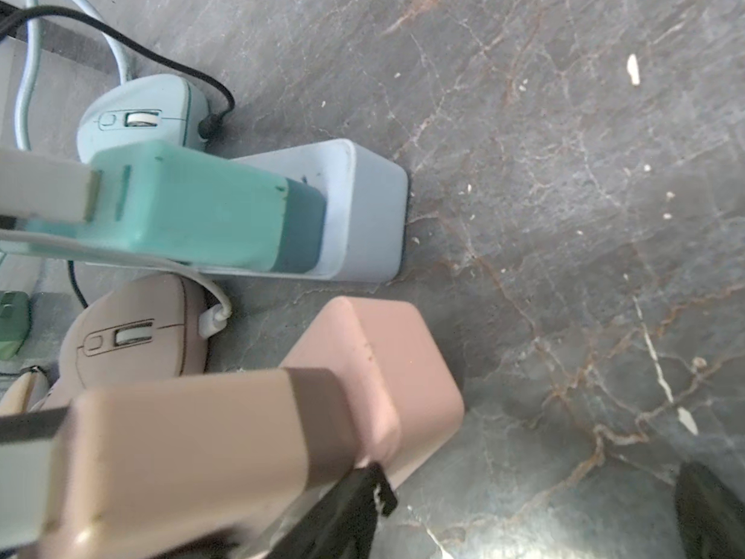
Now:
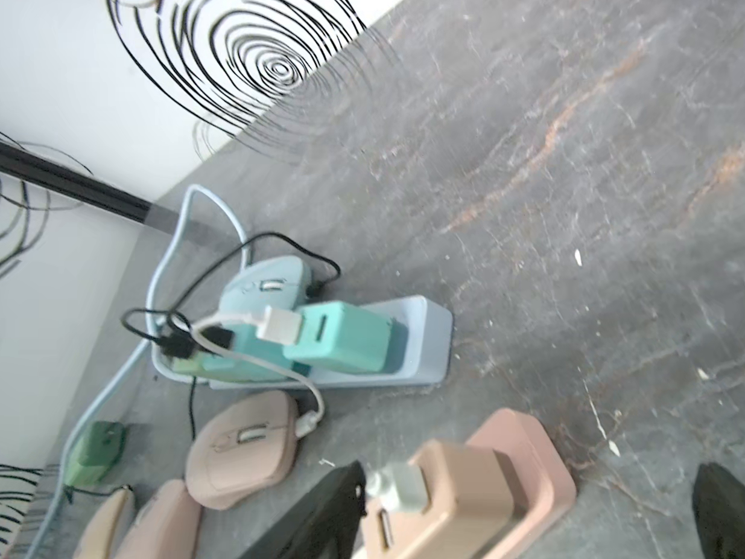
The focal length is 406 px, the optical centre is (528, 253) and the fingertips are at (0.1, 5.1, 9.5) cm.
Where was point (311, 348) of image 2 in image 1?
[112, 230]
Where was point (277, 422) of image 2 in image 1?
[167, 319]
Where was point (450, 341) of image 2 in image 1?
[404, 215]
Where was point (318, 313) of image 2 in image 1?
[120, 164]
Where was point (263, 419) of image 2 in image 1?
[147, 315]
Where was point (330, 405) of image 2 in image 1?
[243, 297]
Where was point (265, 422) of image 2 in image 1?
[150, 318]
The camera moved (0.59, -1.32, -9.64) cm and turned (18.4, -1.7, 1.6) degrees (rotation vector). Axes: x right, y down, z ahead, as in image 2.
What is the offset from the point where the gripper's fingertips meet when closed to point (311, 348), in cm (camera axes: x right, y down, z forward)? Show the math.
Match in image 1: (112, 230)
Lens distortion: small
Without the rotation = (112, 230) rotated by (-18.4, 1.7, -1.6) degrees = (122, 374)
Shift in x = 122 - 311 = -189 px
Pixels from centre = 122 - 528 = -406 px
Depth = (focal length * move right - pixels from centre * move ahead) / shift = (406 * 0.59 - (-406) * (-9.64)) / (-189) = (239.54 - 3913.84) / (-189) = -3674.3 / (-189) = 19.4 cm
Right of the camera: about -10.4 cm
Down from the camera: about 4.2 cm
From the fingertips = (right, down, depth) - fingertips = (-10.4, 4.2, 19.4) - (0.1, 5.1, 9.5) = (-10.5, -0.9, 9.9) cm
Would closing now pinch that exact spot? no
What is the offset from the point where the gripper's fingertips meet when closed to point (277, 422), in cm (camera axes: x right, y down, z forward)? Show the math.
Match in image 1: (167, 319)
Lens distortion: small
Without the rotation = (167, 319) rotated by (-18.4, 1.7, -1.6) degrees = (152, 473)
Shift in x = 152 - 277 = -125 px
Pixels from centre = 152 - 528 = -376 px
Depth = (focal length * move right - pixels from centre * move ahead) / shift = (406 * 0.59 - (-376) * (-9.64)) / (-125) = (239.54 - 3624.64) / (-125) = -3385.1 / (-125) = 27.1 cm
Right of the camera: about -16.8 cm
Down from the camera: about 10.5 cm
From the fingertips = (right, down, depth) - fingertips = (-16.8, 10.5, 27.1) - (0.1, 5.1, 9.5) = (-16.9, 5.4, 17.6) cm
Would closing now pinch that exact spot? no
